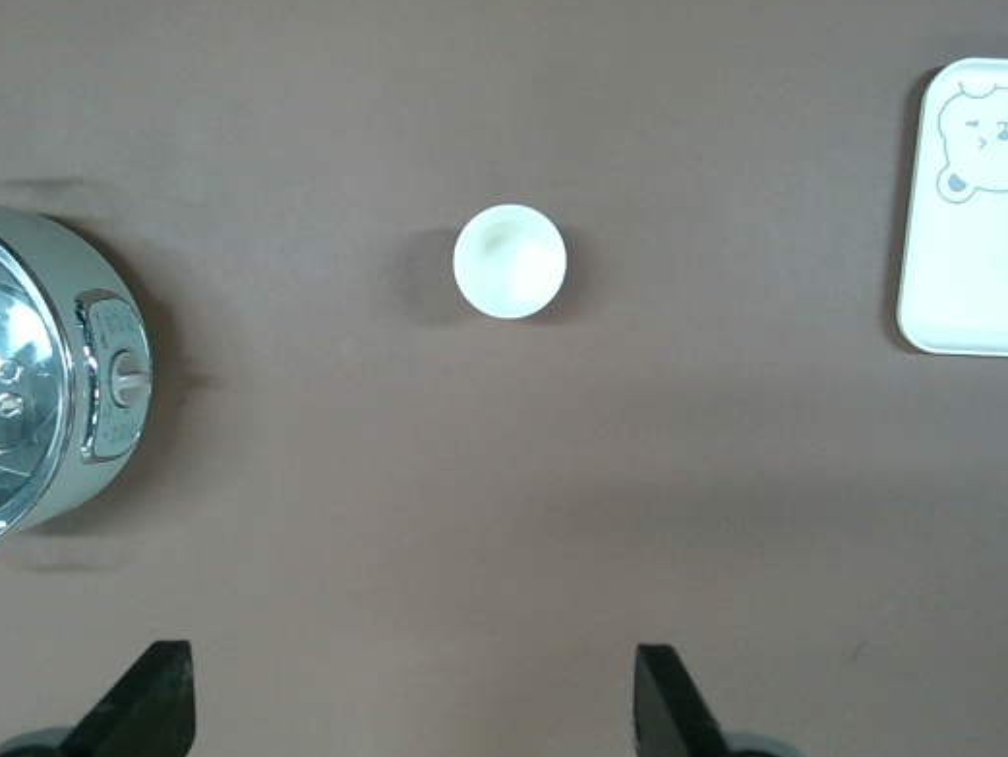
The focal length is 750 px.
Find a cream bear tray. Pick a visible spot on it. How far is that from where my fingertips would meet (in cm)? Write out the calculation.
Where the fingertips would meet: at (413, 685), depth ≈ 16.4 cm
Cream bear tray: at (989, 229), depth ≈ 57.7 cm
Forward = object depth - fingertip depth = 57.7 - 16.4 = 41.3 cm
Right of the fingertips ≈ 42.1 cm
Down from the fingertips ≈ -19.6 cm
Straight-line distance = sqrt(forward^2 + right^2 + down^2) = sqrt(41.3^2 + 42.1^2 + (-19.6)^2) = 62.1 cm
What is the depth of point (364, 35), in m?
0.575
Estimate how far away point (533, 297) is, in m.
0.548
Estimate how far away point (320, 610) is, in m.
0.636
